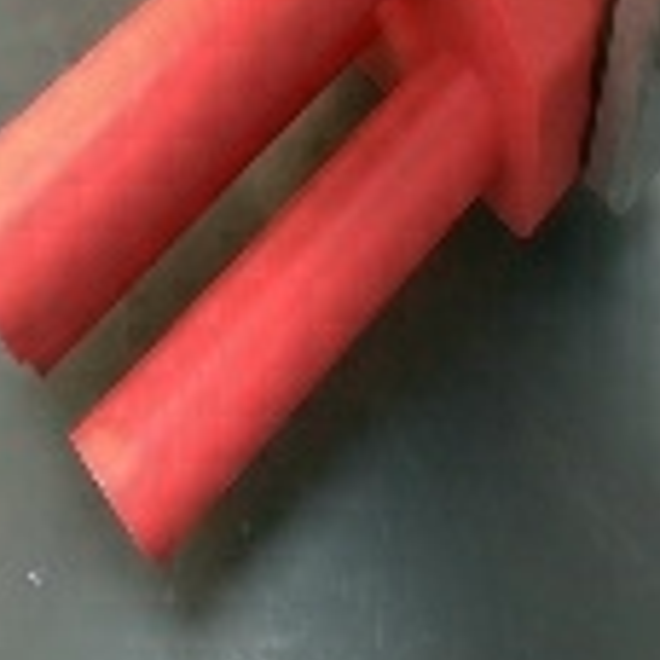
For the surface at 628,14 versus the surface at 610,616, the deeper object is the surface at 610,616.
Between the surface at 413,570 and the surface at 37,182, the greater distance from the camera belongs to the surface at 413,570.
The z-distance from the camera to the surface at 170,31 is 10.2 centimeters.
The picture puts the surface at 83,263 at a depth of 10.2 centimeters.
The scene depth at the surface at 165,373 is 10.9 centimeters.
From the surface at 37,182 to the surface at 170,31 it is 1.9 centimeters.
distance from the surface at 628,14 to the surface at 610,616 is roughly 6.1 centimeters
